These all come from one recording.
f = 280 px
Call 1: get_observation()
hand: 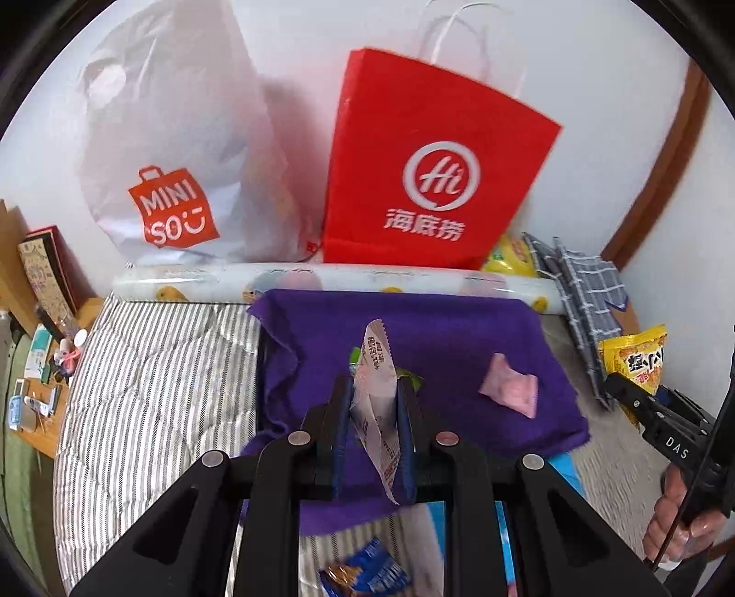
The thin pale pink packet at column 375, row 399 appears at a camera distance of 11 cm.
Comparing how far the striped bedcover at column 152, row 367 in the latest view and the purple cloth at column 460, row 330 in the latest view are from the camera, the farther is the purple cloth.
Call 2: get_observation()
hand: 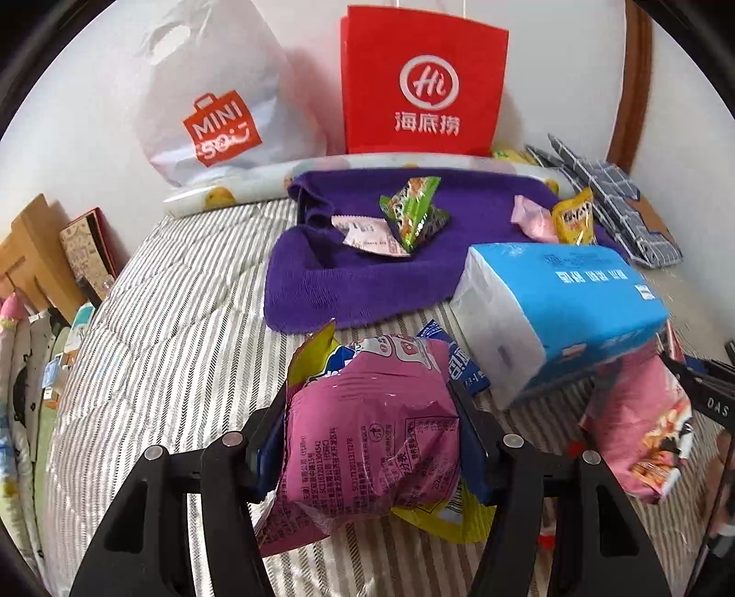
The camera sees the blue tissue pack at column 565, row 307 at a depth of 12 cm.
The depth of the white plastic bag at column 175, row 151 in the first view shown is 16 cm.
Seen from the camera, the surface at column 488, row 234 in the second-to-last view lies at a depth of 34 cm.
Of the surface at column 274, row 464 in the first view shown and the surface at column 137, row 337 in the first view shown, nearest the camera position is the surface at column 274, row 464 in the first view shown.
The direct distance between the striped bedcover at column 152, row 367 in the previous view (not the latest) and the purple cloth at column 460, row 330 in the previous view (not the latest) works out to 35 cm.
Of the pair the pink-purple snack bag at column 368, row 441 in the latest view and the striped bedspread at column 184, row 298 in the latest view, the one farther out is the striped bedspread.
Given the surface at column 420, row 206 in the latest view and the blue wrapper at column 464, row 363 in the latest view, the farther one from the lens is the surface at column 420, row 206 in the latest view.
